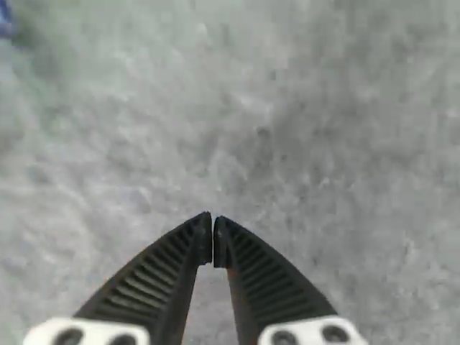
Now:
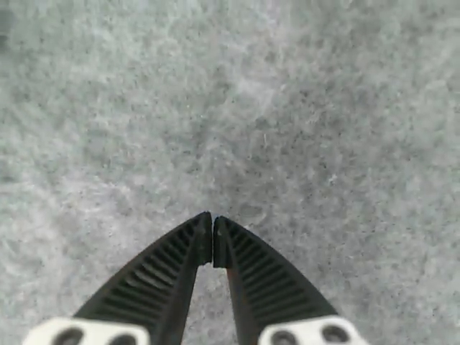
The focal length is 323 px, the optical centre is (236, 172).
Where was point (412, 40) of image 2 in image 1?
[401, 59]
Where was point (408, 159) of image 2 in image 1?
[394, 165]
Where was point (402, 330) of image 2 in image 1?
[387, 315]
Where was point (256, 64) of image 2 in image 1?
[258, 80]
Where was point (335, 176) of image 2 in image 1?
[327, 179]
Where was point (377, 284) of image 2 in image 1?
[365, 275]
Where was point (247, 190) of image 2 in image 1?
[249, 191]
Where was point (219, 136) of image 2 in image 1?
[225, 144]
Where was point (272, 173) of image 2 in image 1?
[272, 177]
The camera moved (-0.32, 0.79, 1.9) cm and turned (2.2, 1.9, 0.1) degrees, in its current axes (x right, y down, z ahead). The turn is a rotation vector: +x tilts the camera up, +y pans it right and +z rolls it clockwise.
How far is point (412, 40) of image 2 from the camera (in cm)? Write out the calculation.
In image 1: (401, 59)
Lens distortion: small
Corrected for the turn = (401, 59) rotated by (-2.2, -1.9, -0.1) degrees = (386, 74)
Parallax in y = 74 - 40 = 34 px
Pixels from centre = 74 - 172 = -98 px
Depth = (focal length * move down - pixels from centre * move ahead) / parallax = (323 * 0.79 - (-98) * 1.9) / 34 = (255.17 - (-186.2)) / 34 = 441.37 / 34 = 13.0 cm
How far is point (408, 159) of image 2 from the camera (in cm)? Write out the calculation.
In image 1: (394, 165)
Lens distortion: small
Corrected for the turn = (394, 165) rotated by (-2.2, -1.9, -0.1) degrees = (381, 177)
Parallax in x = 381 - 408 = -27 px
Pixels from centre = 381 - 236 = 145 px
Depth = (focal length * move right - pixels from centre * move ahead) / parallax = (323 * (-0.32) - 145 * 1.9) / (-27) = (-103.36 - 275.5) / (-27) = -378.86 / (-27) = 14.0 cm
